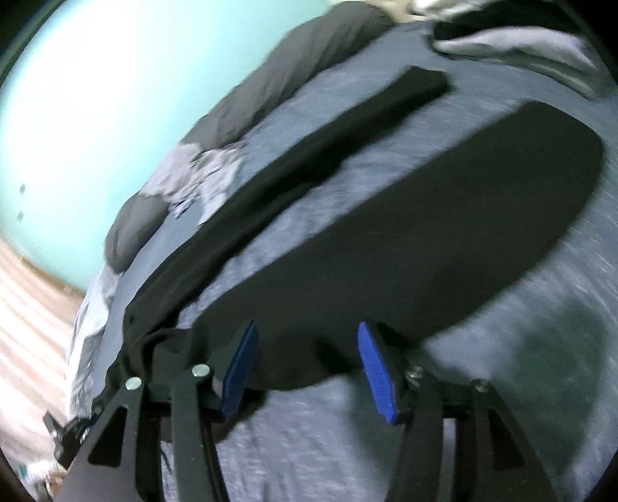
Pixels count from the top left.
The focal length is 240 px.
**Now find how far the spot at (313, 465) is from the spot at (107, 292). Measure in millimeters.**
1532 mm

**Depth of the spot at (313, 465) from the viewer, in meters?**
0.111 m

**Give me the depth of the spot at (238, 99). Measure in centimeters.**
71.8 cm

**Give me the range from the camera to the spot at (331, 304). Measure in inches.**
6.2 in

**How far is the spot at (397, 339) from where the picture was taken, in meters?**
0.124 m

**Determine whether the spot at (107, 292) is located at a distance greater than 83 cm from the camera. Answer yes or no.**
Yes

